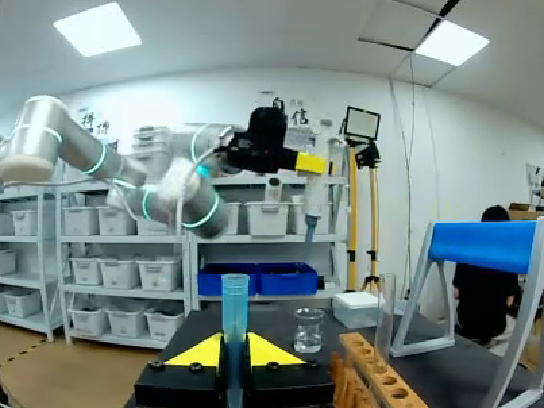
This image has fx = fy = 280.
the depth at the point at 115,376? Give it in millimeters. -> Somewhere near 1451 mm.
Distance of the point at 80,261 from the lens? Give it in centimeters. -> Roughly 191.9 cm from the viewpoint.
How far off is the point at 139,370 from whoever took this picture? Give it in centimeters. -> 158.3 cm from the camera.
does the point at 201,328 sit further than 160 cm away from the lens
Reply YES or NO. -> NO
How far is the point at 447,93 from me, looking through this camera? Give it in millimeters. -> 2852 mm or so.
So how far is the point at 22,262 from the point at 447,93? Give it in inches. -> They're about 212.7 in apart.
